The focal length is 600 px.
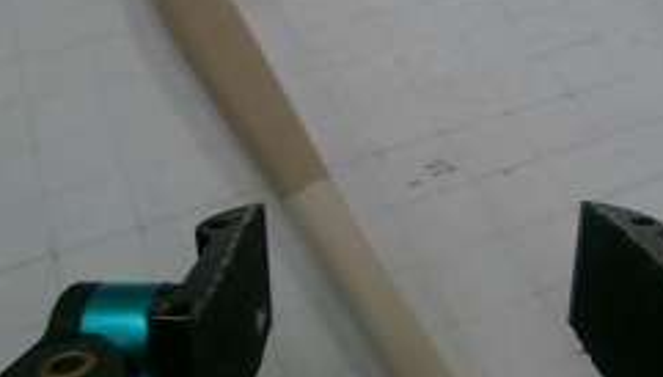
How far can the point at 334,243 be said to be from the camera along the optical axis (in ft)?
0.545

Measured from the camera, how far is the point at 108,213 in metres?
0.172

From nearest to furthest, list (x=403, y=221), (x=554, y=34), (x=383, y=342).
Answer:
(x=383, y=342), (x=403, y=221), (x=554, y=34)

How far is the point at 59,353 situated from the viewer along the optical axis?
0.227ft

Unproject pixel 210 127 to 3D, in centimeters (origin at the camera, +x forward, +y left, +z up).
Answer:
(18.9, 3.7, 1.8)

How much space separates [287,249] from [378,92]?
6.4cm

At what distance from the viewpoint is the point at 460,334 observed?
15.1cm

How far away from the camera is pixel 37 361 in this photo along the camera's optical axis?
6.8 centimetres

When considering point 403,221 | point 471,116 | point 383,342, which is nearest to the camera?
point 383,342

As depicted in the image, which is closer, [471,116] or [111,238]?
[111,238]

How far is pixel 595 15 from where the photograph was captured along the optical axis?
0.220 metres

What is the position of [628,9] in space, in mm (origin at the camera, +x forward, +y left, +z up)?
(222, -111, 67)

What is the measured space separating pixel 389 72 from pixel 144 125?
0.081m

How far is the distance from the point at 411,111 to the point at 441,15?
0.157 ft

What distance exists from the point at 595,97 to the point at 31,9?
0.197m

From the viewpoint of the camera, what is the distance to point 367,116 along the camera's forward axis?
0.629ft

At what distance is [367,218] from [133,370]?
0.339 feet

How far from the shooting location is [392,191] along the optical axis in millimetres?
176

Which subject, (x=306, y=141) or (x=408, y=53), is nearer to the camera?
(x=306, y=141)

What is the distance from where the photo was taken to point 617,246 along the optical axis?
8.2 centimetres

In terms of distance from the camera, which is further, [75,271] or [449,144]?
[449,144]

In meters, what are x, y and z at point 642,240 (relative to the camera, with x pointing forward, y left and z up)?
(0.080, -0.043, -0.007)

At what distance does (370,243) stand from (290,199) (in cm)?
2.7
